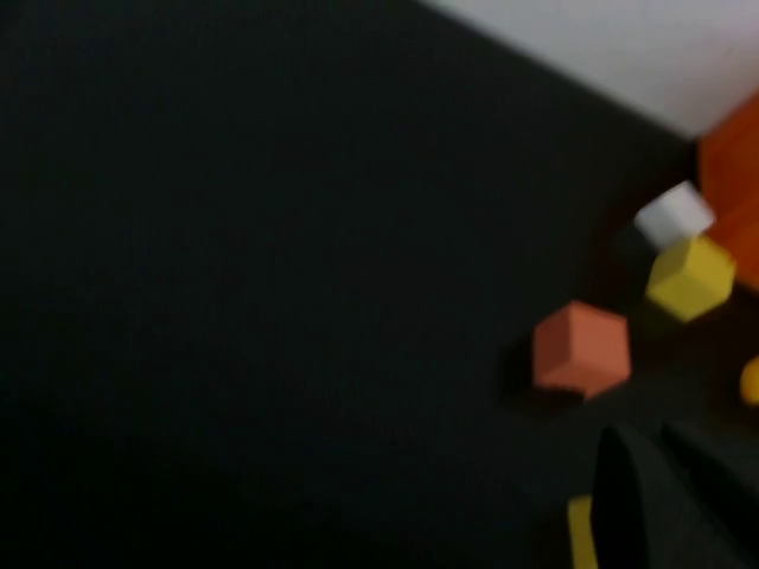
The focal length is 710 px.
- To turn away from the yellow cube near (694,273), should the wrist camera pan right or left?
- Left.
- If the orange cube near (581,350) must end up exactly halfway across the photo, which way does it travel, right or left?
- Left.
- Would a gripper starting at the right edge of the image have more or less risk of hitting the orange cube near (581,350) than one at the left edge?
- More.
